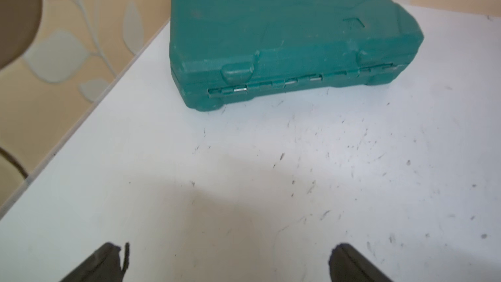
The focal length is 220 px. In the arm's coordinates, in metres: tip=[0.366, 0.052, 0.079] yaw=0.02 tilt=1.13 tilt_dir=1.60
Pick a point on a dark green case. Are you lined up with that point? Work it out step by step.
Dark green case: at (306, 29)
Going straight down, the gripper lands at: (229, 275)
Gap right in the image ≈ 0.077 m
Gap up in the image ≈ 0.182 m
Image right, in the arm's axes = (cos(yaw), sin(yaw)) = (cos(0.02), sin(0.02)) = (1.000, 0.020)
Image up, in the arm's axes = (-sin(yaw), cos(yaw)) = (-0.020, 1.000)
Move = gap right × image right + gap up × image up = 0.077 × (1.000, 0.020) + 0.182 × (-0.020, 1.000) = (0.073, 0.184) m
Goal = tip + move = (0.366, 0.052) + (0.073, 0.184) = (0.439, 0.236) m
Length of the move = √(0.073² + 0.184²) = 0.198 m
Lined up (within 0.02 m)? 0.198 ≥ 0.02, so no
